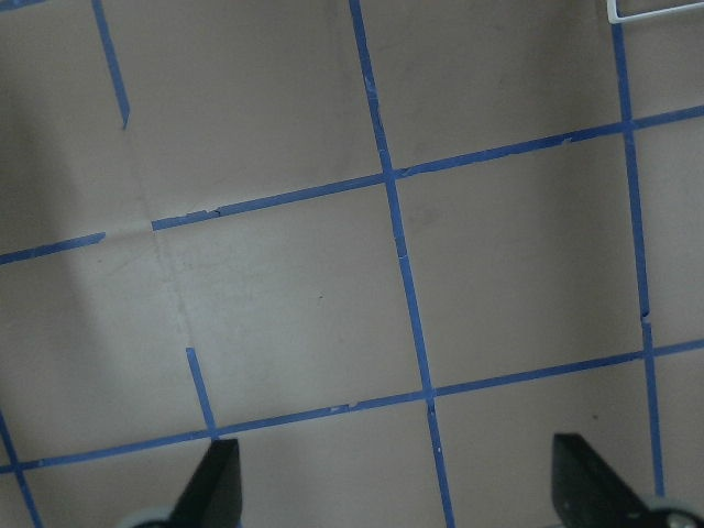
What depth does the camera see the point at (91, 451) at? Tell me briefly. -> Looks like 0.588m.
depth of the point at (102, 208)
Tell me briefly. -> Around 0.531m.
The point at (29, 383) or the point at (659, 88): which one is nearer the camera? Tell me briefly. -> It's the point at (659, 88).
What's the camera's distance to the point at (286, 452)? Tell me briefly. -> It's about 0.581m away.
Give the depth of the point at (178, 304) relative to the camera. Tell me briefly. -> 0.549m, roughly.
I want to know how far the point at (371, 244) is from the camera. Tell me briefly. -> Looks like 0.530m.
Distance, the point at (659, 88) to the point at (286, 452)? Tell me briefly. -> Approximately 0.541m.
